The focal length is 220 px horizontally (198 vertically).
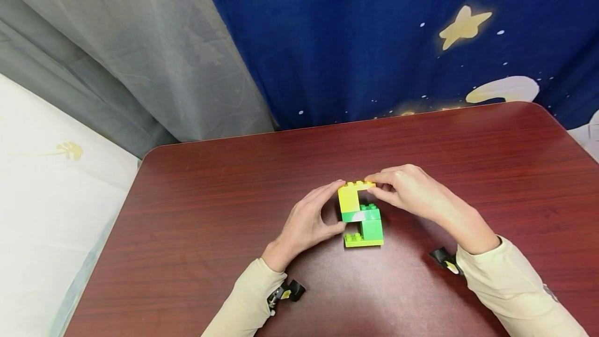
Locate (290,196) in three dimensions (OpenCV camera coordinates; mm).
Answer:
(-31, 68, 470)

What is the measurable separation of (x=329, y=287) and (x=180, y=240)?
31.0cm

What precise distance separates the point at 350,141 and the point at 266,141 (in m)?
0.212

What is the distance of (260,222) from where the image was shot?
44.9 centimetres

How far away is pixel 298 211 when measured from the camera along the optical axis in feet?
1.131

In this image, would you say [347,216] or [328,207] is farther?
[328,207]

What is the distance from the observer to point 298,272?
0.387 meters

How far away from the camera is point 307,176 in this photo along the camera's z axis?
1.611 ft

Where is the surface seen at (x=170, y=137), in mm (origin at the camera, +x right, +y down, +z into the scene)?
(-404, -100, 662)

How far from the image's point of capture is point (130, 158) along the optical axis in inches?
23.78

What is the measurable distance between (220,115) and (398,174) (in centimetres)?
42.2

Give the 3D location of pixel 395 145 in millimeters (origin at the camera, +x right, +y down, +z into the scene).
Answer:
(207, -58, 505)

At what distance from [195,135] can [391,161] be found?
1.680 feet

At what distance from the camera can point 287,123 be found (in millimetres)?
566

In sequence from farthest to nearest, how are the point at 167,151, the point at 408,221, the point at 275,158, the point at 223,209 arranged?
the point at 167,151 > the point at 275,158 > the point at 223,209 > the point at 408,221

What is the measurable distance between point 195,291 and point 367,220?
332 mm

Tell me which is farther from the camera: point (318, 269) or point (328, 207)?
point (328, 207)

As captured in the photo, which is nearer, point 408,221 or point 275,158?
point 408,221

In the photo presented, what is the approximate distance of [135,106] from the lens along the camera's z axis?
576 millimetres

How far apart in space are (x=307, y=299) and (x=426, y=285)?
191 millimetres

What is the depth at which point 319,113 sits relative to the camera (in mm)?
536

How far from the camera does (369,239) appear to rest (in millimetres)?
371

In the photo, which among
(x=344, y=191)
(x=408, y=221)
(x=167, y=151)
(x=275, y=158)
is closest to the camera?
(x=344, y=191)
